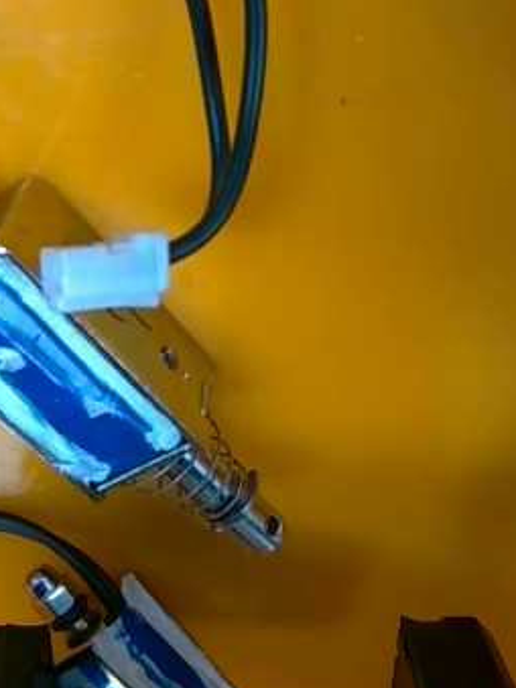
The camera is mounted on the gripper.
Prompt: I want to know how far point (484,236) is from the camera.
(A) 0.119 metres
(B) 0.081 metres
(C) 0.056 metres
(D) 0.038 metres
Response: B

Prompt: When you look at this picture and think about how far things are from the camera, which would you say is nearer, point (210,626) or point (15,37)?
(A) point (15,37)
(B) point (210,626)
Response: A

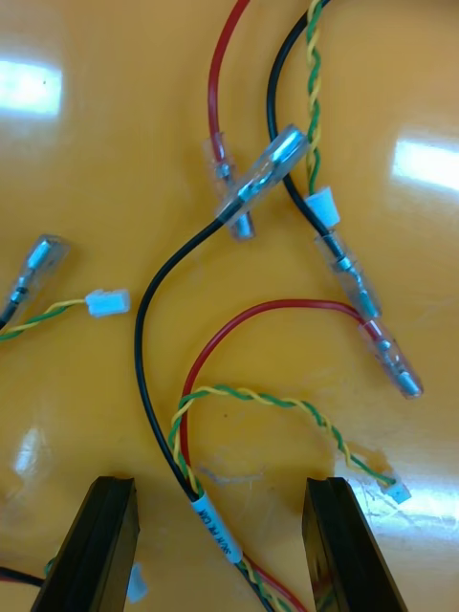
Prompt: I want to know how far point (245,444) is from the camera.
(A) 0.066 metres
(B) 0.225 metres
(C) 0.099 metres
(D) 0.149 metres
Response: C

